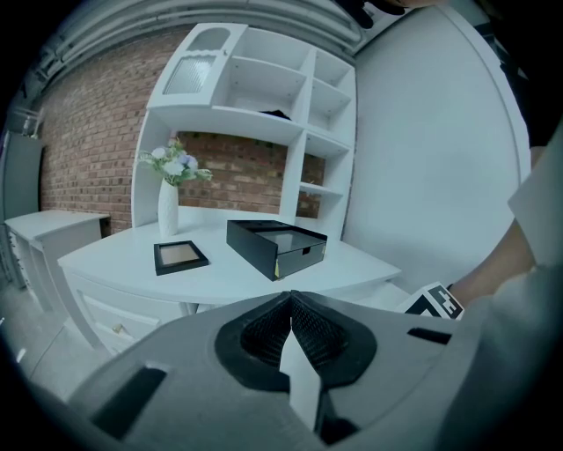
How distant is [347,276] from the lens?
12.28 inches

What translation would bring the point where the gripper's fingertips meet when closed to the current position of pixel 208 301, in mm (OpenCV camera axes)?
(-130, 70, 71)

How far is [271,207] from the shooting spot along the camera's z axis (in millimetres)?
832

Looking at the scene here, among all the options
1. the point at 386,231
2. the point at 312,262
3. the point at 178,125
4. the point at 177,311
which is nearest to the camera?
the point at 177,311

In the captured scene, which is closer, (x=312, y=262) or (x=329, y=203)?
(x=312, y=262)

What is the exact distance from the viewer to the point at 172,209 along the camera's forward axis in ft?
1.24

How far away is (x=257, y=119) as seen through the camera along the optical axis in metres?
0.47

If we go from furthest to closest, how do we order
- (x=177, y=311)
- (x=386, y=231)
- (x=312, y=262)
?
1. (x=386, y=231)
2. (x=312, y=262)
3. (x=177, y=311)

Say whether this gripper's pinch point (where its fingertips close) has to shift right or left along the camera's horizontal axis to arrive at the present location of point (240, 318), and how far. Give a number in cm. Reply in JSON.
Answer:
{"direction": "left", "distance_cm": 3.3}

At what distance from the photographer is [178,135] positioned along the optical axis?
56.9cm

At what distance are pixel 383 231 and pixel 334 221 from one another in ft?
1.13

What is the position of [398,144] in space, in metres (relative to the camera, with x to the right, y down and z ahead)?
(0.697, -0.493, 0.587)

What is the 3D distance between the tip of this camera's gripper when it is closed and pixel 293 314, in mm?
24

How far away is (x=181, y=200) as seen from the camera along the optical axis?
66.5 centimetres

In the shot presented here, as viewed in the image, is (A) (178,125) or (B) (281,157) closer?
(A) (178,125)

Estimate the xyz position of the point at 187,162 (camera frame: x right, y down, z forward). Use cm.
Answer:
(-32.0, -20.9, 35.9)

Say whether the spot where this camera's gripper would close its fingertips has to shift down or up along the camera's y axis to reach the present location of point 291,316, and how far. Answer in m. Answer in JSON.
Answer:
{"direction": "down", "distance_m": 0.022}

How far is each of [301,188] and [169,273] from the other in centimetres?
60.5

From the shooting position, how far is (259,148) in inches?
28.82

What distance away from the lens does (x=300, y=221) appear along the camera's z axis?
32.51 inches

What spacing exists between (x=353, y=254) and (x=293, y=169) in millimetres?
452

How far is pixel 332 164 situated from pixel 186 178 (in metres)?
0.74

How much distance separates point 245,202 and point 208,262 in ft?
1.84

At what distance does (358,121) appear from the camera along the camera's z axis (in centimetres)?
87.5

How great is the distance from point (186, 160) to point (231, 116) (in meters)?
0.28

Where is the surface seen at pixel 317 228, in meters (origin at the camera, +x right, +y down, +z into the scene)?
(0.210, 0.020, 0.846)

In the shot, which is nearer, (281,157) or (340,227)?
(340,227)
